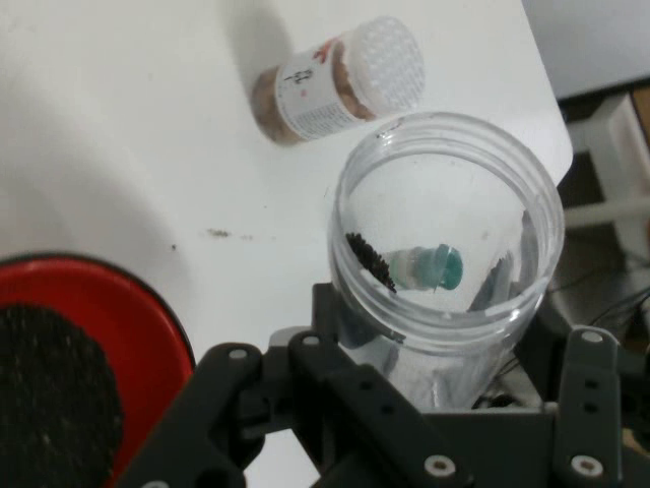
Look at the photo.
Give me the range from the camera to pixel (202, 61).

0.450 m

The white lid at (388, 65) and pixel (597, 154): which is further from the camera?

pixel (597, 154)

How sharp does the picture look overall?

It's a bit soft and grainy, though the main objects are still easy to make out.

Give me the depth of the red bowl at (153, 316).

0.344 m

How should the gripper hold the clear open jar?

Gently around its sides, kept upright.

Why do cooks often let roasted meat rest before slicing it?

Resting helps the meat hold on to its juices when it's cut.

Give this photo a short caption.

Robot gripper at a clear jar on a white table

